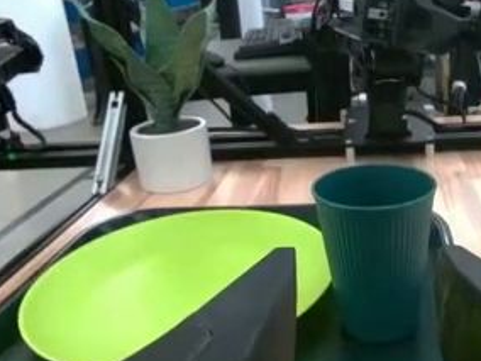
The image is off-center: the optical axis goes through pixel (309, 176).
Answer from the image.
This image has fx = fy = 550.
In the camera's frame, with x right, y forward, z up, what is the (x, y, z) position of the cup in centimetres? 3.6, 33.9, -4.5
